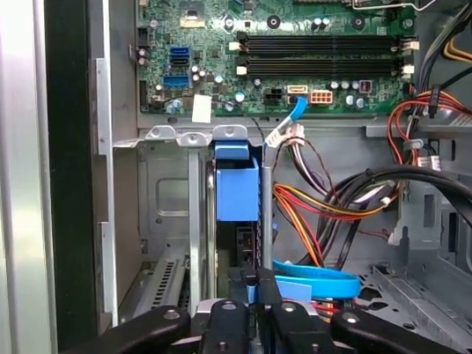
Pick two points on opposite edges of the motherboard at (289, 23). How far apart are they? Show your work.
True size ≈ 24.5 cm
Edge pixels: (137, 23), (414, 23)
Apparent size = 414 − 137 = 277 px
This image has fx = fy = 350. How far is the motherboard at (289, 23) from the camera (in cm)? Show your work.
Distance = focal length × true size ÷ apparent size = 350 × 24.5 ÷ 277 = 31.0 cm
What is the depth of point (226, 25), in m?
0.306
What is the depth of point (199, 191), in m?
0.178
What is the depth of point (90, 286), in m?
0.160
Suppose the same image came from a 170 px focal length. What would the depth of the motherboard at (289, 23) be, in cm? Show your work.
Distance = focal length × true size ÷ apparent size = 170 × 24.5 ÷ 277 = 15.0 cm
